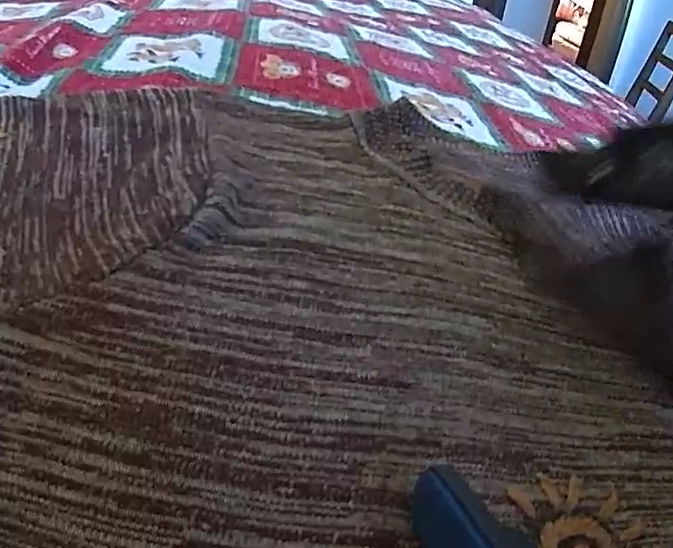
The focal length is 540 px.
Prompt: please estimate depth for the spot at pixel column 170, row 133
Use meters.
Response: Close to 0.215 meters.

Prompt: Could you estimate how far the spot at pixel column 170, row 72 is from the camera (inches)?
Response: Approximately 11.5 inches.

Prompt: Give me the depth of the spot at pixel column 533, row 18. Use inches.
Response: The camera is 143.4 inches from the spot at pixel column 533, row 18.

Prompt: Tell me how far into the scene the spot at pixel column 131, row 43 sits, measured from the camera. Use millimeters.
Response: That's 331 millimeters.

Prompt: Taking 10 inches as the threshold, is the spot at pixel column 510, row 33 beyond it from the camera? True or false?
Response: True.

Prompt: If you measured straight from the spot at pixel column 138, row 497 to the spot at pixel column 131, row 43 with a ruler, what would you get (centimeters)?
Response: Estimated: 33.0 centimeters.

